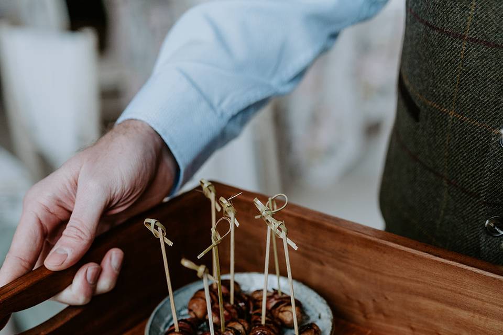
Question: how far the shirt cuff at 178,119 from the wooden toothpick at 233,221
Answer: Somewhere around 6.8 in.

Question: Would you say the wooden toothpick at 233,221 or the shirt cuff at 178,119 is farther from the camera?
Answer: The shirt cuff lies farther out.

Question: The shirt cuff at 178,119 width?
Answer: About 3.3 in across.

